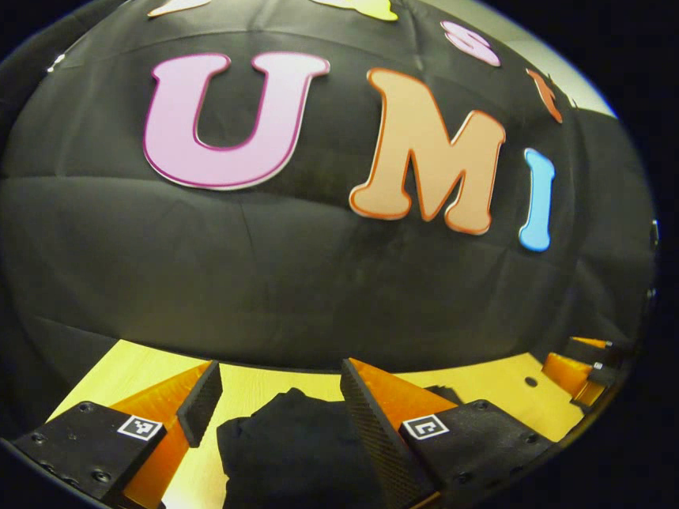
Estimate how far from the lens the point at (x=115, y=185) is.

Approximately 26.2 centimetres.

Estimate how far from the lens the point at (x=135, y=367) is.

Approximately 26.6 centimetres.

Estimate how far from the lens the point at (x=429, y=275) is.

Approximately 45.8 centimetres.

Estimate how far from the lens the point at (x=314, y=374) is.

Approximately 41.8 centimetres.

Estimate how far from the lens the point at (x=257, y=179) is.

Approximately 33.4 centimetres.

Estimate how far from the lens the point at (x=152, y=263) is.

Approximately 30.9 centimetres.

